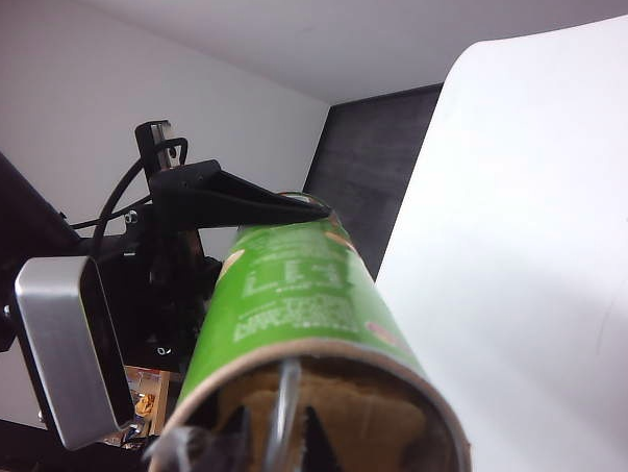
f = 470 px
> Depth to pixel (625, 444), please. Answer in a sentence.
Looking through the camera, pixel (625, 444) is about 10.5 in away.
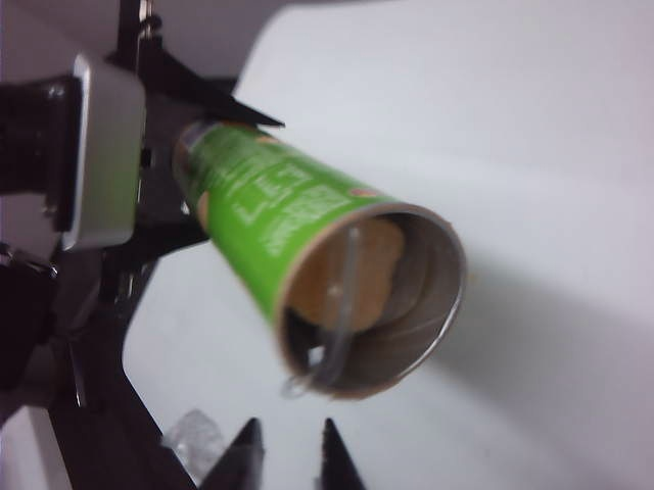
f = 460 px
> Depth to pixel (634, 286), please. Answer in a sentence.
Looking through the camera, pixel (634, 286) is about 8.5 in away.
